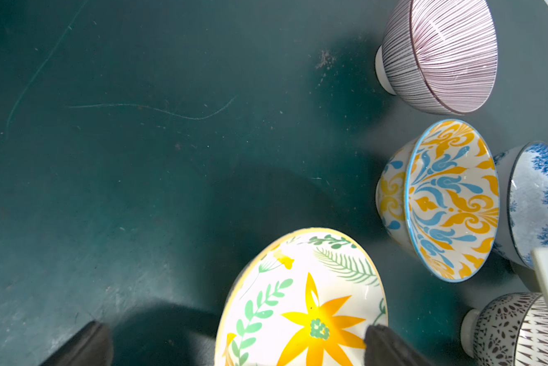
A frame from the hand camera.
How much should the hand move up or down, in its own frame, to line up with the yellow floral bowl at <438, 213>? You'd move 48 mm down.
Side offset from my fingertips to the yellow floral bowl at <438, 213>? Approximately 181 mm right.
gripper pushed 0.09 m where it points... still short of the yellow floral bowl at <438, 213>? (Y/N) Y
